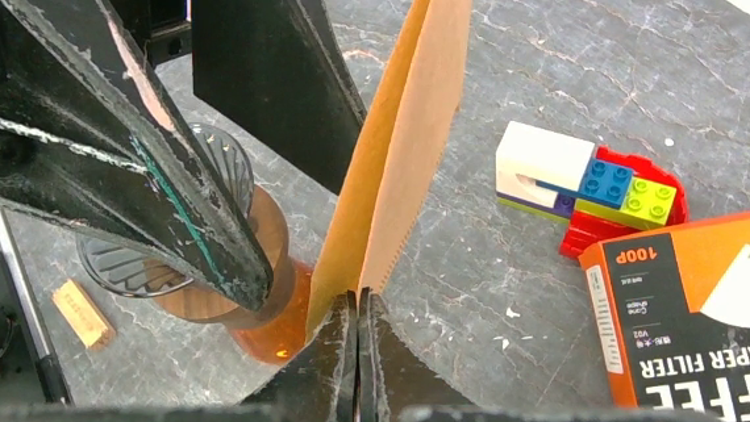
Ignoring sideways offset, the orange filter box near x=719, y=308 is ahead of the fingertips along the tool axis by 0.109 meters.
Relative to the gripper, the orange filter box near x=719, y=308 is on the right.
